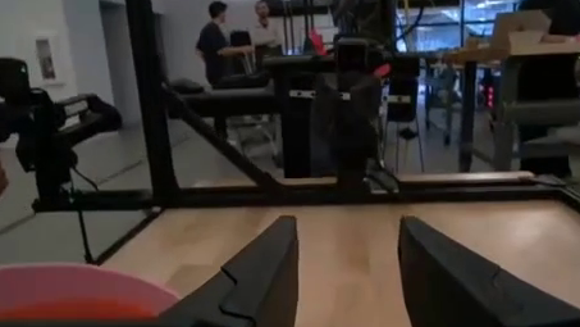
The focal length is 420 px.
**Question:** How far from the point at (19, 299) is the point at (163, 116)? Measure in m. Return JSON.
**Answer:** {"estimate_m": 0.573}

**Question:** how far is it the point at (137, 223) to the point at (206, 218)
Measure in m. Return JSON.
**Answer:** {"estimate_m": 0.125}

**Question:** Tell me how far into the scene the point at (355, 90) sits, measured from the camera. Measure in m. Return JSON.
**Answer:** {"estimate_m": 0.565}

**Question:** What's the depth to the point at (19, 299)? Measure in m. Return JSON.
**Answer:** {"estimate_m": 0.238}

